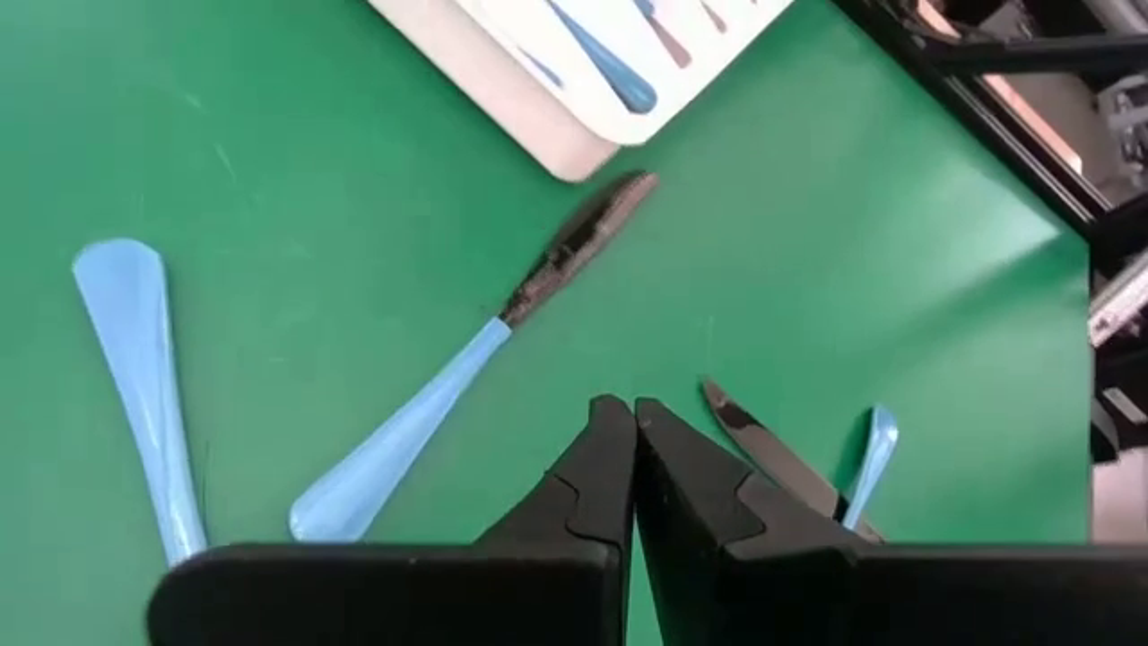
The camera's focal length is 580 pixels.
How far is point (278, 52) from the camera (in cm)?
23.4
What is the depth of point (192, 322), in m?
0.182
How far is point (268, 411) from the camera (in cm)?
18.2
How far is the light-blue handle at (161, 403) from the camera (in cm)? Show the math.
Physical size ≈ 9.5 cm
Endpoints: (109, 241), (204, 533)
Size in pixels = √((204 − 109)² + (533 − 241)²) = 307 px
Depth = focal length × physical size / size in pixels = 580 × 9.5 / 307 = 17.9 cm
